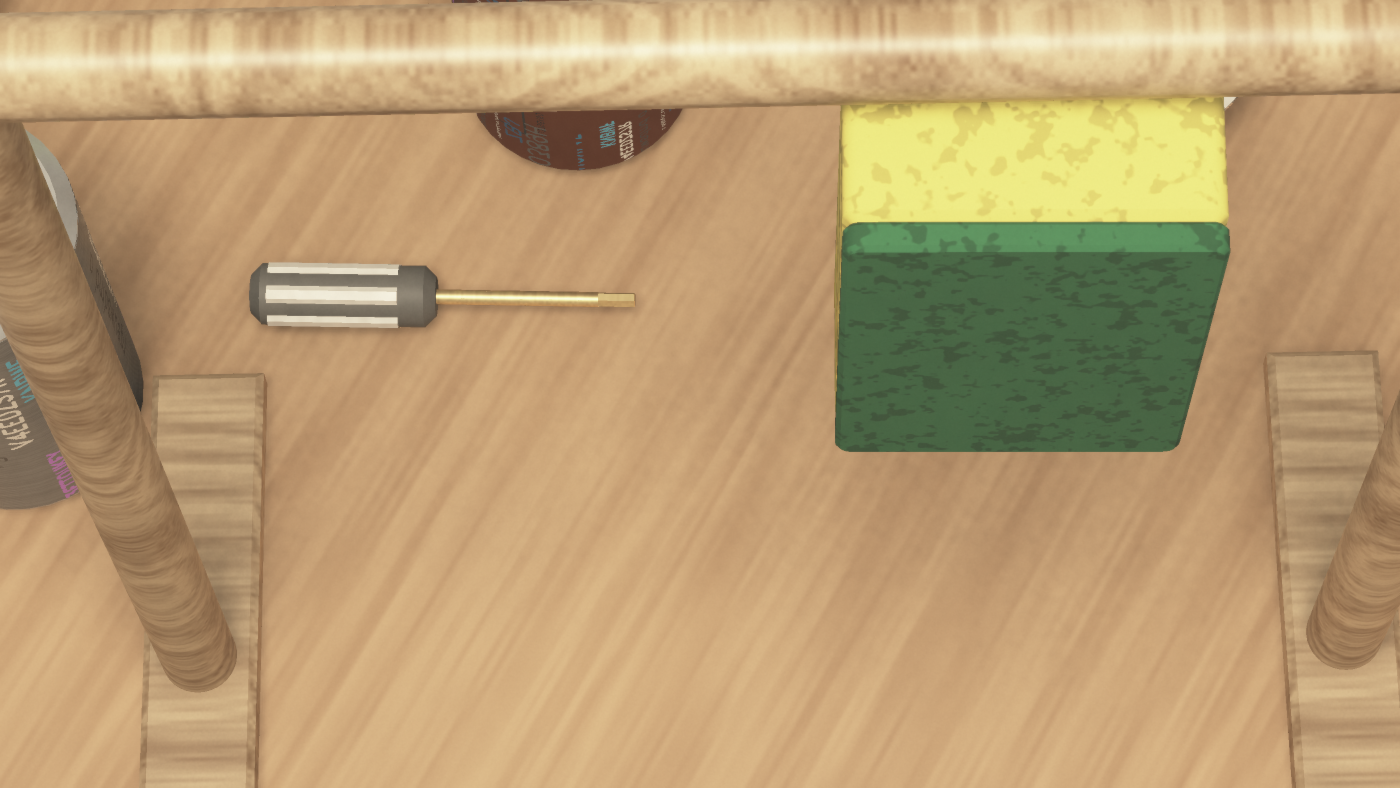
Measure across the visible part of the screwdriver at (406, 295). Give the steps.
Physical size ~ 10.4 cm
Endpoints: (249, 293), (634, 300)
Size in pixels = sqrt((634 - 249)**2 + (300 - 293)**2) = 385 px
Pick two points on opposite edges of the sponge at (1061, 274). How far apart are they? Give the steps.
Physical size ~ 7.1 cm
Endpoints: (835, 274), (1223, 274)
Size in pixels = 1223 - 835 = 388 px
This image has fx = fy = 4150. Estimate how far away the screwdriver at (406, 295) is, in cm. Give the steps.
Distance from the camera = focal length * physical size / size in pixels = 4150 * 10.4 / 385 = 112.1 cm
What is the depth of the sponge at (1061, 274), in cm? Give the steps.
Distance from the camera = focal length * physical size / size in pixels = 4150 * 7.1 / 388 = 75.9 cm
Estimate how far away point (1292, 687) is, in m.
1.083
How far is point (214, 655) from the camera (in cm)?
106.6
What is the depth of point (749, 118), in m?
1.154
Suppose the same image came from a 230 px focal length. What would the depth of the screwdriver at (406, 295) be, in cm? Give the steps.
Distance from the camera = focal length * physical size / size in pixels = 230 * 10.4 / 385 = 6.2 cm
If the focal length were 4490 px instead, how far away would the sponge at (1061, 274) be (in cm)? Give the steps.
Distance from the camera = focal length * physical size / size in pixels = 4490 * 7.1 / 388 = 82.2 cm
